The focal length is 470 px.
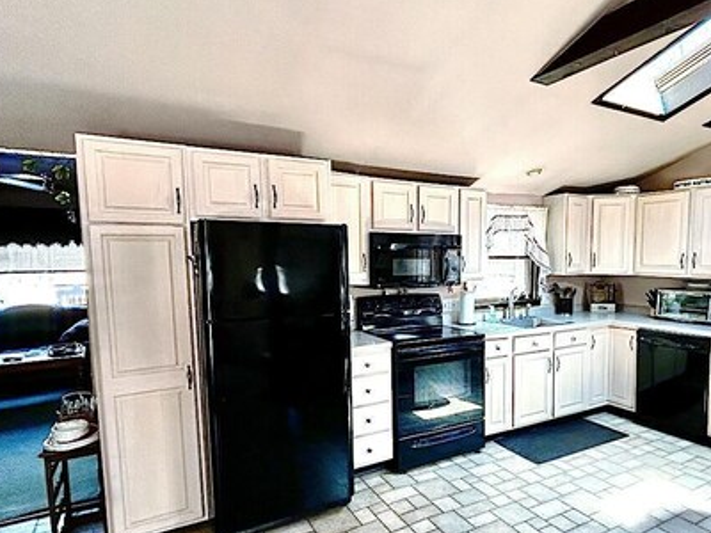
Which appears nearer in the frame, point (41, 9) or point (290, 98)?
point (41, 9)

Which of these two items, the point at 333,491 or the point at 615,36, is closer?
the point at 615,36

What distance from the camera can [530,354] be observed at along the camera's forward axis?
3814 mm

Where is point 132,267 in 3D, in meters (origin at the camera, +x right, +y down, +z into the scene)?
(-1.12, 0.02, 2.70)

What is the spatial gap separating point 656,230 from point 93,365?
14.7ft

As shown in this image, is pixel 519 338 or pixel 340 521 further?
pixel 519 338

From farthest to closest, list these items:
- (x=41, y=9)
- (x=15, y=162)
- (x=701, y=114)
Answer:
(x=15, y=162)
(x=701, y=114)
(x=41, y=9)

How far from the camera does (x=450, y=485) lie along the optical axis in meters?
3.10

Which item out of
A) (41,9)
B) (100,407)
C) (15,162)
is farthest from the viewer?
(15,162)

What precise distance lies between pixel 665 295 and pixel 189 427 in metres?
4.05

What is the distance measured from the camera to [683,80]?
3280mm

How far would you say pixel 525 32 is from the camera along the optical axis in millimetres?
2400

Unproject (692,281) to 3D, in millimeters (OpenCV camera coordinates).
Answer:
(3223, 140, 4061)

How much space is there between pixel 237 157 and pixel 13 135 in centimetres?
116

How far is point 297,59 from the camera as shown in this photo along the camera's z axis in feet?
8.16

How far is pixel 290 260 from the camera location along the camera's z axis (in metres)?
2.73

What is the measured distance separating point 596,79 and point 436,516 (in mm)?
2916

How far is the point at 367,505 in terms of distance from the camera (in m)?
2.94

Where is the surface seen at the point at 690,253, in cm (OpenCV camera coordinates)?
(298, -12, 379)

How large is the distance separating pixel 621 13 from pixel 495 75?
71cm

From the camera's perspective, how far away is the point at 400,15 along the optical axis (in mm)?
2229

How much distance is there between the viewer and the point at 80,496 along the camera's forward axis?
343cm

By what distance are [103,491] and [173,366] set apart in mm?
725
